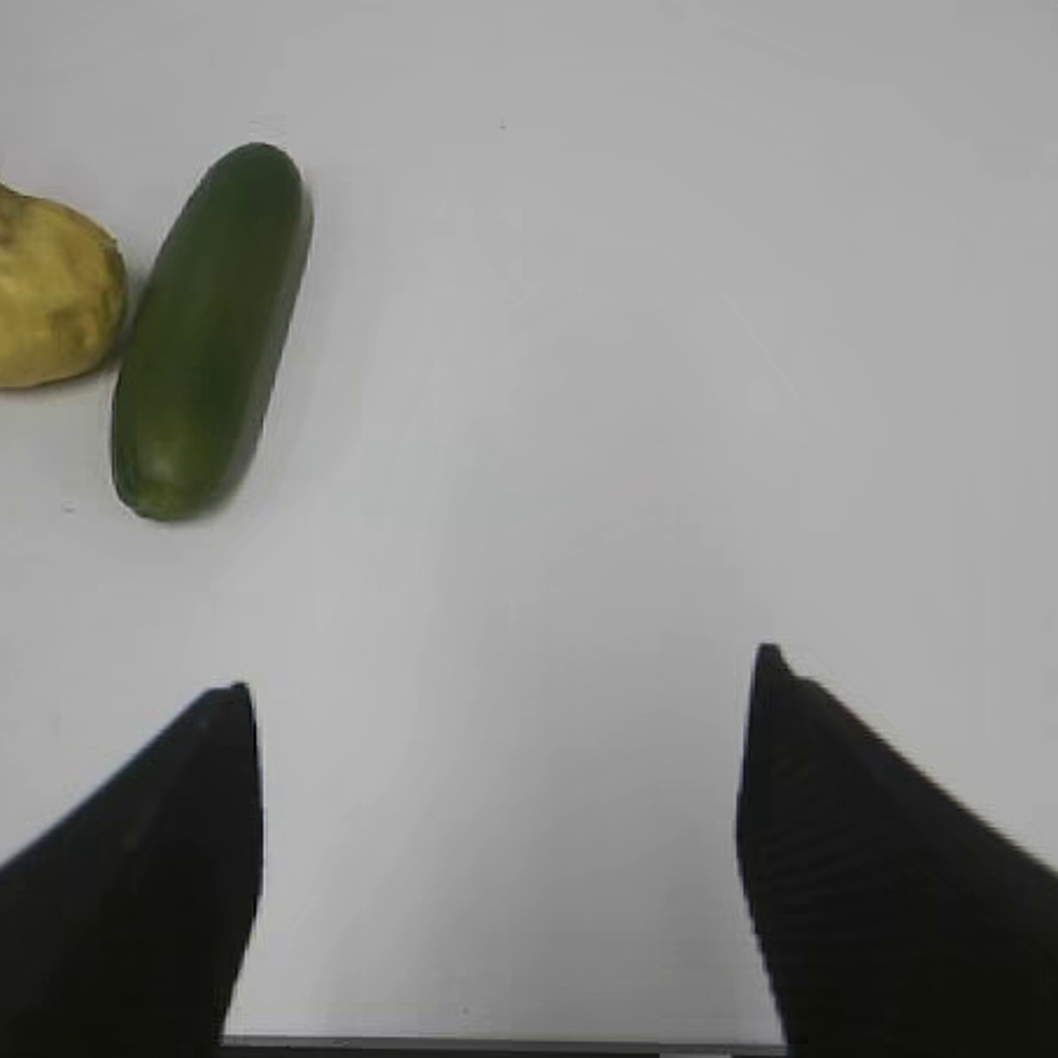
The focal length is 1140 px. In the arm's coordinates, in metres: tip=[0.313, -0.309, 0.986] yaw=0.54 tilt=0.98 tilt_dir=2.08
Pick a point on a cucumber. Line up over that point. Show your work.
Cucumber: at (213, 315)
Going straight down, the gripper lands at: (459, 1040)
Gap right in the picture ≈ -0.087 m
Gap up in the picture ≈ 0.232 m
Picture right, in the arm's axes = (cos(yaw), sin(yaw)) = (cos(0.54), sin(0.54)) = (0.858, 0.514)
Picture up, in the arm's axes = (-sin(yaw), cos(yaw)) = (-0.514, 0.858)
Move = gap right × picture right + gap up × picture up = -0.087 × (0.858, 0.514) + 0.232 × (-0.514, 0.858) = (-0.194, 0.154) m
Target = tip + move = (0.313, -0.309) + (-0.194, 0.154) = (0.119, -0.155) m
Distance to move = √((-0.194)² + 0.154²) = 0.248 m
Lined up before the move (within 0.02 m)? 0.248 ≥ 0.02, so no
